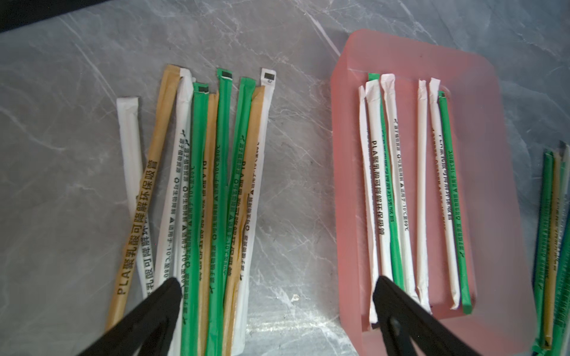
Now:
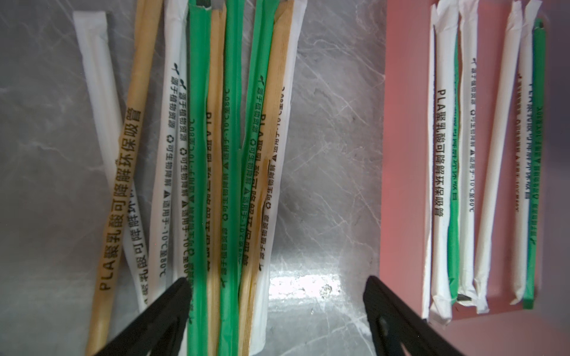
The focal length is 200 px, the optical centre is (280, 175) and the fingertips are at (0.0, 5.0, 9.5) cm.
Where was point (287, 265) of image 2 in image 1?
[263, 277]
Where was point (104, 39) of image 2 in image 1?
[135, 114]
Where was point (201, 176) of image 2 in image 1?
[197, 206]
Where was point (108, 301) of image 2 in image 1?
[122, 303]
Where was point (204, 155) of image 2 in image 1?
[200, 191]
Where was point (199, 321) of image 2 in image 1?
[191, 322]
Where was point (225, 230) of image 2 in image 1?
[214, 247]
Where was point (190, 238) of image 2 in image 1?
[187, 254]
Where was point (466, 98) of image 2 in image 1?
[393, 146]
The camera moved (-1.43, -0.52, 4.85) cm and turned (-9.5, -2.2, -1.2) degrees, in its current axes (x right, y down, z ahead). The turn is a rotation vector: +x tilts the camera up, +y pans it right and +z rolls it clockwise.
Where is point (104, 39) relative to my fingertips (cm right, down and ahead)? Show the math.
Same point in image 1: (135, 114)
Lens distortion: small
Without the rotation = (135, 114) rotated by (9.5, 2.2, 1.2) degrees = (139, 75)
Parallax in y = 75 − 39 = 36 px
Pixels from centre = 75 − 175 = -100 px
Depth = (focal length × move down − pixels from centre × move ahead) / parallax = (200 × (-0.52) − (-100) × 4.85) / 36 = (-104 − (-485)) / 36 = 381 / 36 = 10.6 cm
Right of the camera ≈ -9.4 cm
Down from the camera ≈ -6.8 cm
Offset = (right, down, depth) − fingertips = (-9.4, -6.8, 10.6) − (0.0, 5.0, 9.5) = (-9.4, -11.8, 1.1) cm
Would closing now pinch that exact spot? no
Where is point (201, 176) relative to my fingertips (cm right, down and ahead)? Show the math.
Same point in image 1: (197, 206)
Lens distortion: small
Without the rotation = (197, 206) rotated by (9.5, 2.2, 1.2) degrees = (206, 171)
Parallax in x = 206 − 201 = 5 px, too small to triangulate
Estimated depth ≈ 12.0 cm
Right of the camera = (x − centre x) × depth / focal length = (201 − 280) × 12.0 / 200 = -4.7 cm
Down from the camera = (y − centre y) × depth / focal length = (176 − 175) × 12.0 / 200 = 0.1 cm
Offset = (right, down, depth) − fingertips = (-4.7, 0.1, 12.0) − (0.0, 5.0, 9.5) = (-4.7, -4.9, 2.5) cm
Would closing now pinch that exact spot? no
